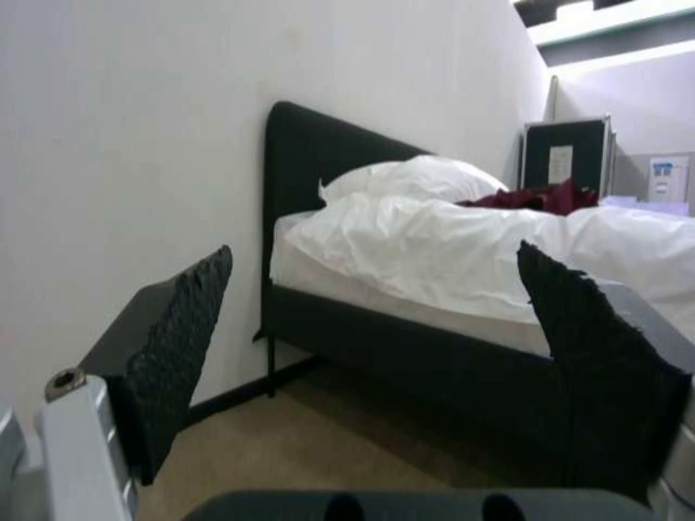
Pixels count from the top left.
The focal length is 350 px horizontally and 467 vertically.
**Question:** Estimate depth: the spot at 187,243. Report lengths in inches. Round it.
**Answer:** roughly 44 inches

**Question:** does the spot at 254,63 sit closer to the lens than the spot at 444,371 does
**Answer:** no

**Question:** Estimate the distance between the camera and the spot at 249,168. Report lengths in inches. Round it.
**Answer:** roughly 49 inches

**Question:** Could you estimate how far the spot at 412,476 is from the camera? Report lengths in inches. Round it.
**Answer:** roughly 38 inches

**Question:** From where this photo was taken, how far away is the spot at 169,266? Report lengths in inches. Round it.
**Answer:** roughly 42 inches

